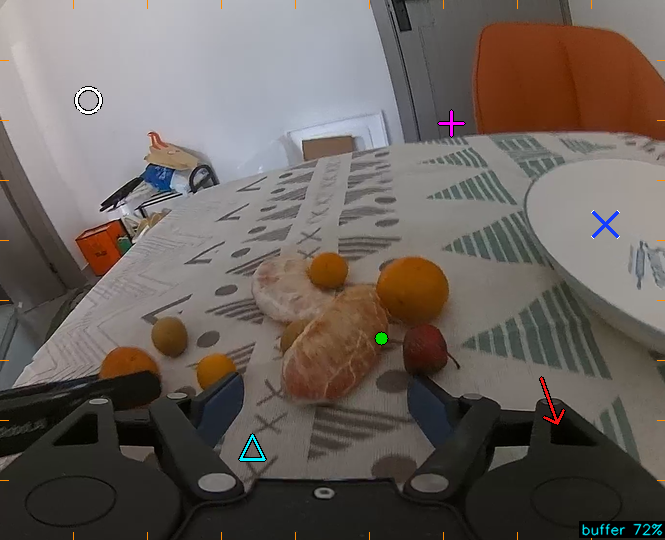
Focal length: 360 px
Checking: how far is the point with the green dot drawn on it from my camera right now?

Estimated at 7.0 in.

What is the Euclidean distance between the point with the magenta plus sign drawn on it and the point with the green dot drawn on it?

Estimated: 60.3 in.

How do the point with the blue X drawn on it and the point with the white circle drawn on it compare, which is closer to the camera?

I'd say the point with the blue X drawn on it.

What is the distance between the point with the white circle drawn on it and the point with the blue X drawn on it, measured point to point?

About 93.2 in, straight-line.

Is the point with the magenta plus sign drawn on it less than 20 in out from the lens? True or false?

false

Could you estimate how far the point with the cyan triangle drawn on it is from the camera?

Approximately 6.1 in.

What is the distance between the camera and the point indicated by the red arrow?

Estimated at 2.9 in.

